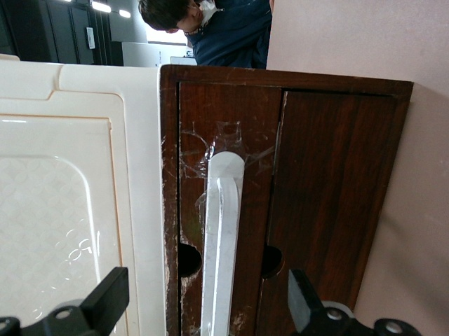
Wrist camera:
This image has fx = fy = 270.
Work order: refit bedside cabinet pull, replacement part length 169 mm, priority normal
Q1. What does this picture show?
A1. A worn dark brown wooden cabinet with a white handle attached to it sits beside a white panel, with a person in dark blue clothing behind it and black gripper jaws at the bottom edge.

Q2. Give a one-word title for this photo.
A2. Cabinet

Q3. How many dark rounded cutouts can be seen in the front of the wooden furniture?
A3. Two

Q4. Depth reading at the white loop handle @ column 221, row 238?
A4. About 20.9 centimeters.

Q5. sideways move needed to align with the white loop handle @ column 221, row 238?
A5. Right: 0.8 centimeters.

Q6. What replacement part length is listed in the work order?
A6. 169 mm

